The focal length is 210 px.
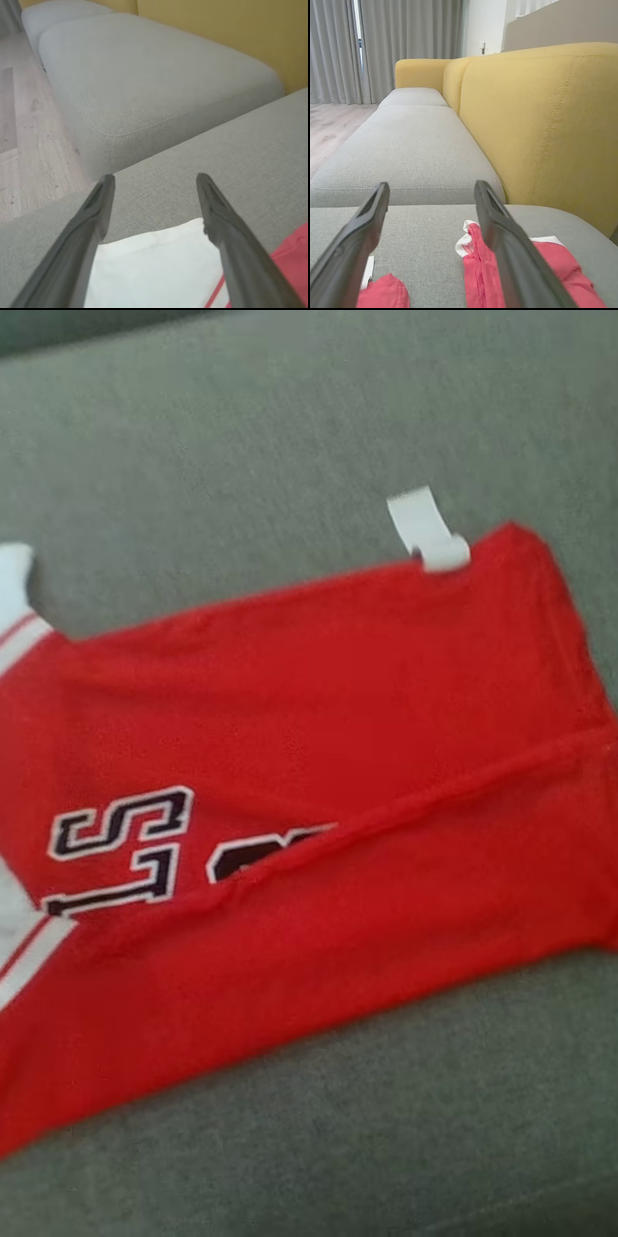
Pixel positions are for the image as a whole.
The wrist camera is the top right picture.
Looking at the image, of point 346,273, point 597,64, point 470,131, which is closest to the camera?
point 346,273

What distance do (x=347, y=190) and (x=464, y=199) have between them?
306 millimetres

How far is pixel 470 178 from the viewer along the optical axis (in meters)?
0.589

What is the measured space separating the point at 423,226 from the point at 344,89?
3652 millimetres

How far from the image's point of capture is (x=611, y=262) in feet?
1.110

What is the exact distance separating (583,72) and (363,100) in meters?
3.560

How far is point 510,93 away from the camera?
664mm

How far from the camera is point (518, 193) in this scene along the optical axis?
598 mm

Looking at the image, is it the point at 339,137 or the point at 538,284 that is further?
the point at 339,137

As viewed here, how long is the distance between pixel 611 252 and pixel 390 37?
11.935 feet

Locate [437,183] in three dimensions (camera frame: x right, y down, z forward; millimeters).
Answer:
(-69, 78, 555)

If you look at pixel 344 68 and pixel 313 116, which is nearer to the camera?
pixel 313 116

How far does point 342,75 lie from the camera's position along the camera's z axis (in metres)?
3.173

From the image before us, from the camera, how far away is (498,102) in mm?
766

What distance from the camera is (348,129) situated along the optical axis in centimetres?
206.0

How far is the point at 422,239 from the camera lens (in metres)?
0.315

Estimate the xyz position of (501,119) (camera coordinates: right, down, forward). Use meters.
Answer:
(0.117, -0.108, 0.718)

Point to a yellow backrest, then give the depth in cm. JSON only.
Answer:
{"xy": [561, 119], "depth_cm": 49.4}
